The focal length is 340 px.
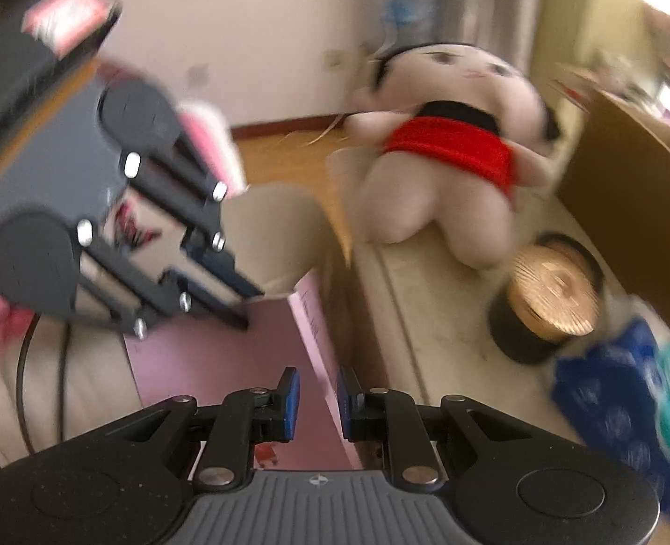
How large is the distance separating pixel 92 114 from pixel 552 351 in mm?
251

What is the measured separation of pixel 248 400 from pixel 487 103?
247mm

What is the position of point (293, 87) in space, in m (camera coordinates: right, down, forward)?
(-0.143, -0.680, 1.168)

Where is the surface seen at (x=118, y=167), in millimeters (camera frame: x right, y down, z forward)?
(-97, -49, 133)

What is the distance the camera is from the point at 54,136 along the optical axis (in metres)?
0.10

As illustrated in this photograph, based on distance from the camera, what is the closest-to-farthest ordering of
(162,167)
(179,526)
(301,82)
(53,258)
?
(179,526)
(53,258)
(162,167)
(301,82)

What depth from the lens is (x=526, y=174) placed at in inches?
8.64

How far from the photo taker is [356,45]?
107.6cm

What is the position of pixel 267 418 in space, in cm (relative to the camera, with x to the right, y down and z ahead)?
(-1.7, 3.8, 8.5)

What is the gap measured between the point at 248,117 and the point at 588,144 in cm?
124.0

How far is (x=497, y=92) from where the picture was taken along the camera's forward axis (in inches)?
8.61

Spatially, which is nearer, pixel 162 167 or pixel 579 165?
pixel 162 167

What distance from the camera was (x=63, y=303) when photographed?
0.381 feet

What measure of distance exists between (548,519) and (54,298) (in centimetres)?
17.2

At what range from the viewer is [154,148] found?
14.7 cm

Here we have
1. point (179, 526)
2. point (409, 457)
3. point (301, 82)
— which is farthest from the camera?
point (301, 82)

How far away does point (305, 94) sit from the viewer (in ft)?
3.94

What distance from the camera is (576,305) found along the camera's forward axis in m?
0.16

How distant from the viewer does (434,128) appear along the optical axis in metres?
0.22

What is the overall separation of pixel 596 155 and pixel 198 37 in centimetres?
119.7

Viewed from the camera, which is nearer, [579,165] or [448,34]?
[579,165]

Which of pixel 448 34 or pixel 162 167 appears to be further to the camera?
pixel 448 34
